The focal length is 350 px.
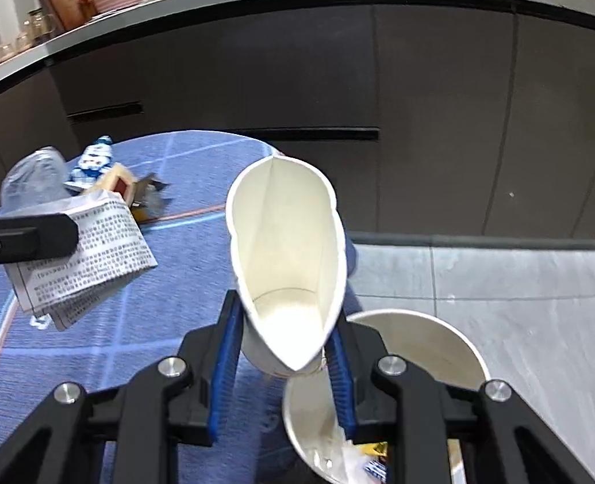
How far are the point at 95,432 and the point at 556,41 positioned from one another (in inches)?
37.41

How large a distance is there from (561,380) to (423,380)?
915mm

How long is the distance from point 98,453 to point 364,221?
1024 millimetres

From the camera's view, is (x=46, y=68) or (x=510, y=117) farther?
(x=46, y=68)

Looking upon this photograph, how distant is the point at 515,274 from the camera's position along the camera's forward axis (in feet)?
3.043

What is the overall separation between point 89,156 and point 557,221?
1.180 meters

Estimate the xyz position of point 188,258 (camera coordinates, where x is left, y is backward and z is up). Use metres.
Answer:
(0.100, -0.318, -0.016)

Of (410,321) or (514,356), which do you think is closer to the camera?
(410,321)

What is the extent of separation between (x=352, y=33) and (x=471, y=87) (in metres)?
0.307

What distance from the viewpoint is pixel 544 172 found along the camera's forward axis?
0.790 m

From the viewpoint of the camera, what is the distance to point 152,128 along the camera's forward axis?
972 mm

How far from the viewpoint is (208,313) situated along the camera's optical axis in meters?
0.264

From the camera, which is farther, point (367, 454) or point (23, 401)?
point (367, 454)

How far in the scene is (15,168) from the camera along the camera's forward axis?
1.052 feet

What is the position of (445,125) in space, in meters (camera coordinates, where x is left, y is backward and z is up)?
(-0.367, -0.784, 0.278)

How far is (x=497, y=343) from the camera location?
0.780m

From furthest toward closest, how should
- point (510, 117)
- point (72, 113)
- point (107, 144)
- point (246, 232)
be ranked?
1. point (72, 113)
2. point (510, 117)
3. point (107, 144)
4. point (246, 232)

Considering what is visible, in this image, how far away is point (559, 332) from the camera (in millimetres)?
752

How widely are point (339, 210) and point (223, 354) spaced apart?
971 millimetres

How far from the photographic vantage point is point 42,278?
0.114 meters

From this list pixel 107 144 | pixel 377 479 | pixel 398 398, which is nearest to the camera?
pixel 398 398

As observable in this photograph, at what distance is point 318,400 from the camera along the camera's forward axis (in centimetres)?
41.0

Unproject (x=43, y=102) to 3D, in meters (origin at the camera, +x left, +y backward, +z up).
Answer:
(0.840, -0.883, 0.442)
